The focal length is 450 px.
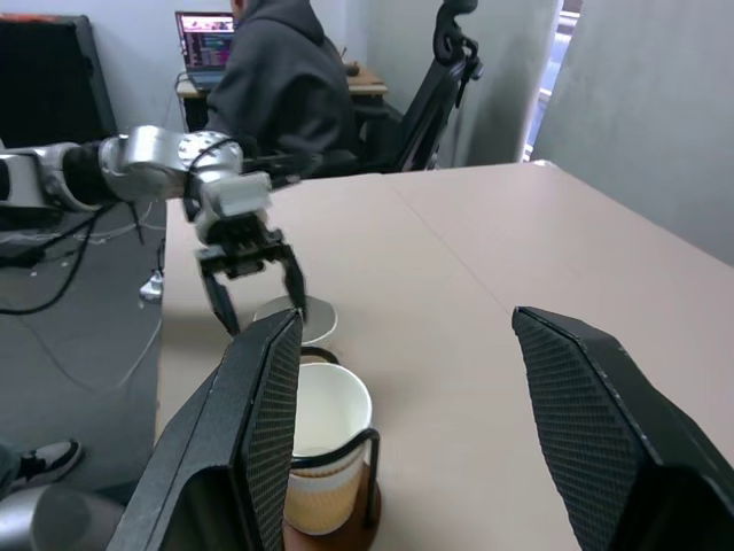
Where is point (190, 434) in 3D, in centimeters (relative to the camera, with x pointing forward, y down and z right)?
(6.4, 2.2, -2.4)

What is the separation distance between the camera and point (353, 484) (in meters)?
0.295

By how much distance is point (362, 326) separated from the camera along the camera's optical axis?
1.639 feet

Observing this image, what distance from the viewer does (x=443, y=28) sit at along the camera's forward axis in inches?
46.84

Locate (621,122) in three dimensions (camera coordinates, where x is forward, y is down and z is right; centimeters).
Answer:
(103.6, -35.5, 59.7)

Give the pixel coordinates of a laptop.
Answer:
(208, 39)

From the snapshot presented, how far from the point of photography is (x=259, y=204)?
0.362 m

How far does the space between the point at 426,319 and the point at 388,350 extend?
69 millimetres

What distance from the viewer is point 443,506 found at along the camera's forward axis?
0.339 metres

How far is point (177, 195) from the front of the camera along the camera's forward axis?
1.357 ft

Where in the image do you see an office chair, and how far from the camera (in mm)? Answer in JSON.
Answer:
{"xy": [442, 69], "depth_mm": 1234}

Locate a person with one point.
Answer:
[281, 80]

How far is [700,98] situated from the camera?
86.5 centimetres

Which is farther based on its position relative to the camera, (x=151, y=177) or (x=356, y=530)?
(x=151, y=177)

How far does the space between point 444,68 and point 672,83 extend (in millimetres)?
540

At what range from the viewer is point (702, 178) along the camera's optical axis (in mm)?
865

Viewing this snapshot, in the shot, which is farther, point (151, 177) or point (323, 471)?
point (151, 177)

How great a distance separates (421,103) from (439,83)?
0.079 metres

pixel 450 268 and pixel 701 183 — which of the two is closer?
pixel 450 268

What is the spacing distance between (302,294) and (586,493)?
1.135 feet
